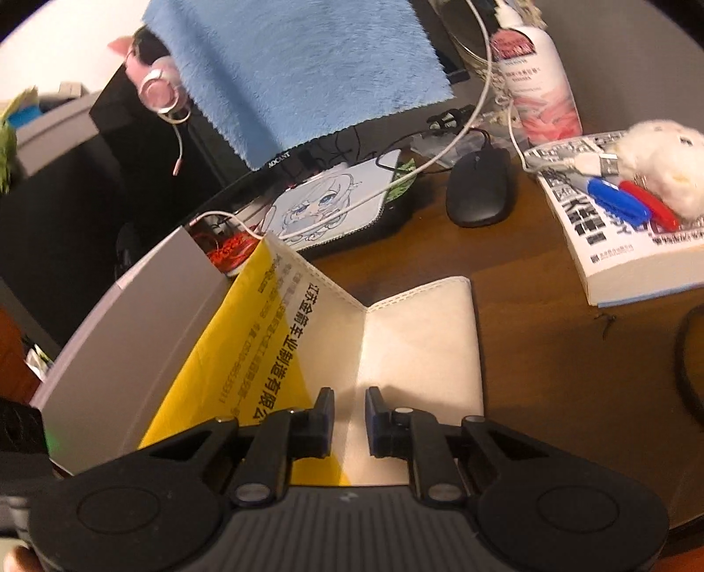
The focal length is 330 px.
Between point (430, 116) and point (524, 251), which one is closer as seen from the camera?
point (524, 251)

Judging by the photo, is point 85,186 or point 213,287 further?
point 85,186

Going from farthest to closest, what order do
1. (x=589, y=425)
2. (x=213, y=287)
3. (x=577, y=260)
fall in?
(x=213, y=287) → (x=577, y=260) → (x=589, y=425)

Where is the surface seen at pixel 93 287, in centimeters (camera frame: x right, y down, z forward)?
(-44.6, -5.7, 43.7)

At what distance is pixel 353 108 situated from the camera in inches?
14.37

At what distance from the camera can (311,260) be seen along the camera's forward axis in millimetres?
340

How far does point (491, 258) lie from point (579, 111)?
31.9cm

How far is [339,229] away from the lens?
287mm

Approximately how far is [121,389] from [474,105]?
518mm

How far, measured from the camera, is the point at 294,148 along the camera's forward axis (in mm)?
425

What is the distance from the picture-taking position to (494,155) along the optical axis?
0.804 ft

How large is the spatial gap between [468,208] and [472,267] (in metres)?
0.060

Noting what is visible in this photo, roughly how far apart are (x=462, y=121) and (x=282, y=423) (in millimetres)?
422

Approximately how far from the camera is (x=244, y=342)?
0.422 feet

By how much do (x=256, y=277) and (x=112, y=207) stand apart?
0.552 meters

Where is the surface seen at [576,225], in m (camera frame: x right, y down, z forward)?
(0.126, -0.053, 0.145)

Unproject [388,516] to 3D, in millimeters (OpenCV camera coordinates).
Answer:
(7, 34, 49)

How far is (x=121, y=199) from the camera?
1.602ft

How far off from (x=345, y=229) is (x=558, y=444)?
0.773 ft

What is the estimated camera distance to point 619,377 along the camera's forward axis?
10.5 centimetres

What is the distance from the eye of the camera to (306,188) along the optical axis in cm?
42.8

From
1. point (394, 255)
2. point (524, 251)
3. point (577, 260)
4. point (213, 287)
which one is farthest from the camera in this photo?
point (213, 287)

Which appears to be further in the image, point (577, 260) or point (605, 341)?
point (577, 260)
